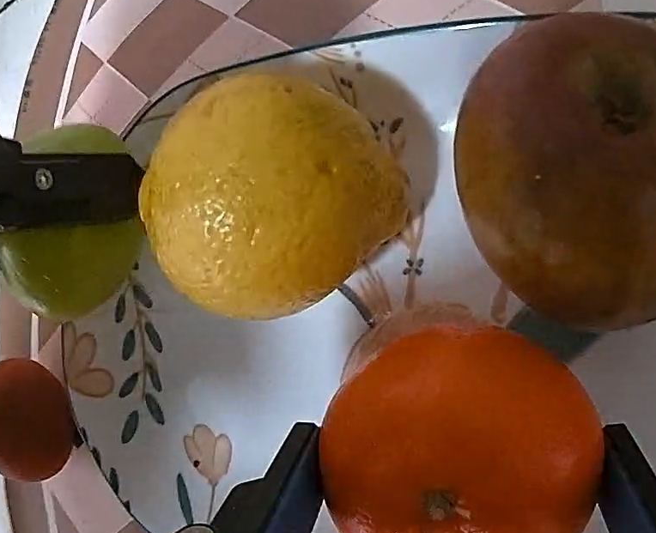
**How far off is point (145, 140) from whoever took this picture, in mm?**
185 mm

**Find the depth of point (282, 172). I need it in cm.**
11.0 cm

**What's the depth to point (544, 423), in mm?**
88 mm

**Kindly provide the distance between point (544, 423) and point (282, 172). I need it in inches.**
2.8 in

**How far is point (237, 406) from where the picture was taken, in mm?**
174 mm

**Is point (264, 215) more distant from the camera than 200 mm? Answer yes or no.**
no

